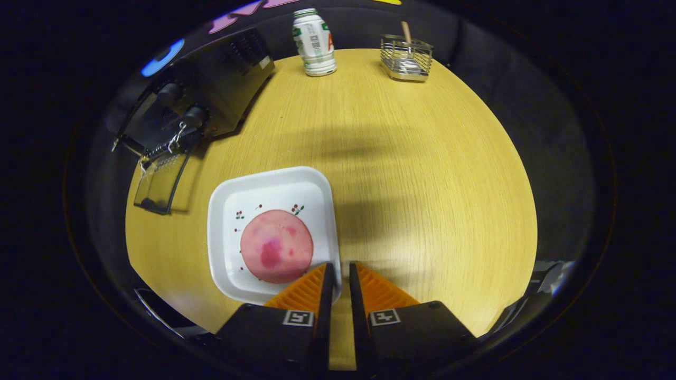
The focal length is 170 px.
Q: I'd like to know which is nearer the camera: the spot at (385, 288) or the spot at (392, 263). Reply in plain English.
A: The nearer one is the spot at (385, 288).
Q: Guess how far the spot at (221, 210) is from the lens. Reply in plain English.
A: Somewhere near 7.0 in.
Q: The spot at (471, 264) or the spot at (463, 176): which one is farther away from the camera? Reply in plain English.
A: The spot at (463, 176) is more distant.
